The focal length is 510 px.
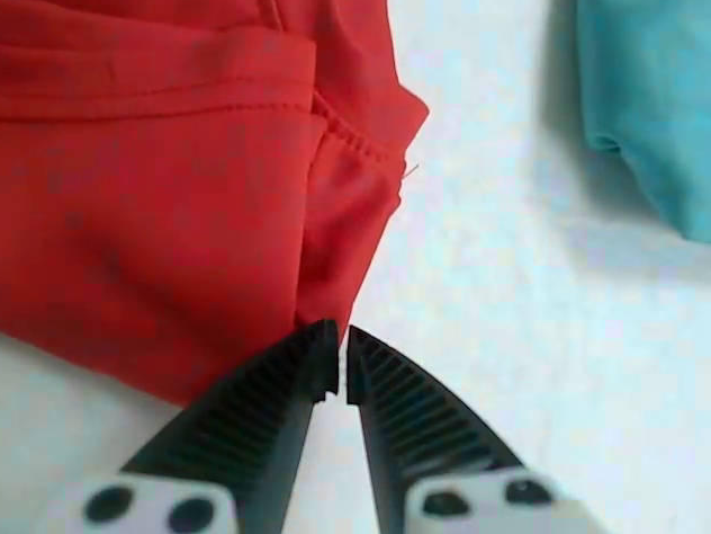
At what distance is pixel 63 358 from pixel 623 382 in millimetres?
153

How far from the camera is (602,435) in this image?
0.15m

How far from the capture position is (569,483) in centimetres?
14.4

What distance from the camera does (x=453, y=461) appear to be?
0.08 m

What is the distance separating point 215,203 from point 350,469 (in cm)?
7.8

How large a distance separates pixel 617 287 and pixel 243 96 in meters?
0.12

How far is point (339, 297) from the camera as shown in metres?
0.13

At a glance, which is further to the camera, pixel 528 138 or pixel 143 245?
pixel 528 138

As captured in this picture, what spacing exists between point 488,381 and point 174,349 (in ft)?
0.28

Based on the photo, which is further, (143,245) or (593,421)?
(593,421)

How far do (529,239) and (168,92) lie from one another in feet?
0.35

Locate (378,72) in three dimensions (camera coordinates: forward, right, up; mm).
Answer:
(137, 6, 52)

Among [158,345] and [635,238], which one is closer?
[158,345]

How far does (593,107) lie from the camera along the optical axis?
0.14m

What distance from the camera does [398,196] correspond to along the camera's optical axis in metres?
0.14

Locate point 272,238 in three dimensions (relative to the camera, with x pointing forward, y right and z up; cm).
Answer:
(12.2, -2.0, 0.7)

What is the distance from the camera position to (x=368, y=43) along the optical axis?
0.448ft

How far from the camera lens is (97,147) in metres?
0.12

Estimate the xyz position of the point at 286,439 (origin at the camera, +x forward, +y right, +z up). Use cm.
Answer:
(9.9, -1.3, -3.4)

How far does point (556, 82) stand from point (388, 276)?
0.08 metres

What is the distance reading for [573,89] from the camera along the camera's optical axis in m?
0.15
